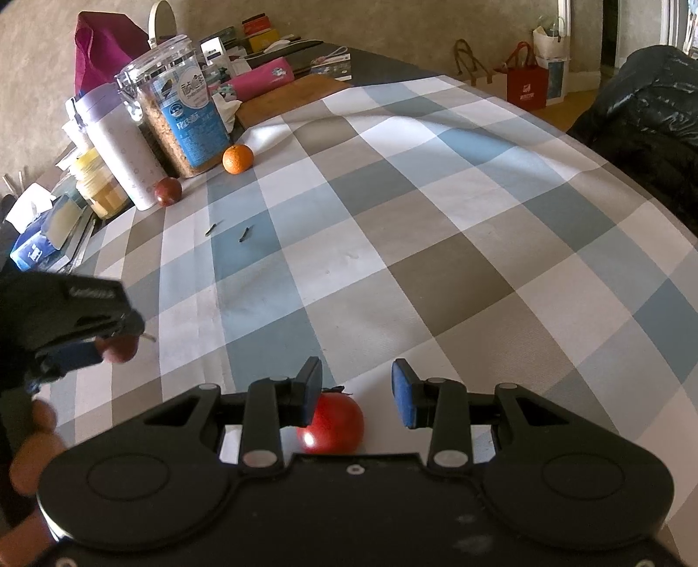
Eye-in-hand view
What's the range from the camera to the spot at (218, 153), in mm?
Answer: About 374 mm from the camera.
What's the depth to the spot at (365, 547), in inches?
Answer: Roughly 1.4 in from the viewpoint.
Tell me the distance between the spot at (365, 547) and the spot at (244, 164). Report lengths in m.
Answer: I get 0.379 m.
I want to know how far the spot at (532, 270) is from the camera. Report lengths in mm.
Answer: That's 198 mm.
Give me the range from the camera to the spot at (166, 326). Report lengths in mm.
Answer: Close to 235 mm.
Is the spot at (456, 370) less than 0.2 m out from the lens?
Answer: yes
